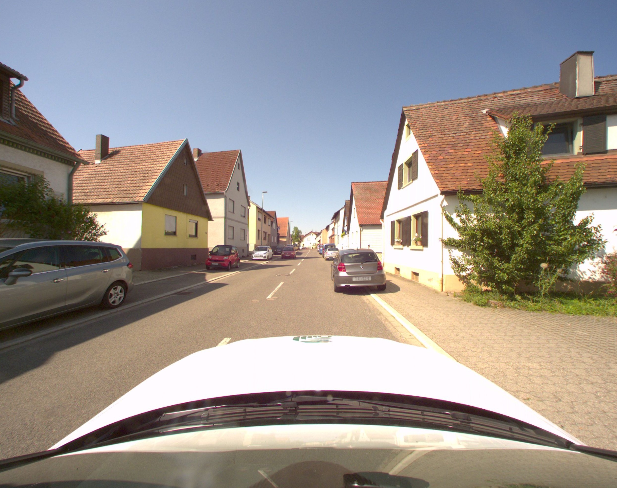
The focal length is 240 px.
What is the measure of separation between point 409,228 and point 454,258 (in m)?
3.71

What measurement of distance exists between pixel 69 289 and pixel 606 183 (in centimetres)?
1280

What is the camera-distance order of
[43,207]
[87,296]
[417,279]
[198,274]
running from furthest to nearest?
[198,274], [417,279], [43,207], [87,296]

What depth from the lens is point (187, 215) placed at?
54.5 ft

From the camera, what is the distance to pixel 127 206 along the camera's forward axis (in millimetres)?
12569

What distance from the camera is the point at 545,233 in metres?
6.68

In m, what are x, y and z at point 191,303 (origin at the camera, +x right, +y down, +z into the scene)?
(-3.24, 1.61, 6.60)

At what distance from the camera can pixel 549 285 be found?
18.3ft

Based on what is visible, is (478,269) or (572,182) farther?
(478,269)

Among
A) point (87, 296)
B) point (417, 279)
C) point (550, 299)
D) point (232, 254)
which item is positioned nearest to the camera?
point (87, 296)

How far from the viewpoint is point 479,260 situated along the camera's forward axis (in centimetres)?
662

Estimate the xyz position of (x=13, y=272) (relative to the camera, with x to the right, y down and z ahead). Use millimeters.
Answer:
(-4840, 460, 3933)

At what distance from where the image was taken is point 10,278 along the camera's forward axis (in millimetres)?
3824

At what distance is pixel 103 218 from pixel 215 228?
10476 millimetres

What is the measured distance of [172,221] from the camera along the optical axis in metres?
15.1

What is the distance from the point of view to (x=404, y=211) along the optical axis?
36.6ft

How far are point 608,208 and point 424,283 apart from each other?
507 centimetres

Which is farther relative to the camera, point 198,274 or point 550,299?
point 198,274

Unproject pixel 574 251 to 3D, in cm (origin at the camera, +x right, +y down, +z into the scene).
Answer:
(624, 17, 560)

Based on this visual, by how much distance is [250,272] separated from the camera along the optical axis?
1453cm

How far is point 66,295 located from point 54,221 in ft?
12.6

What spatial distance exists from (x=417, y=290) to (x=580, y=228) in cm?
412
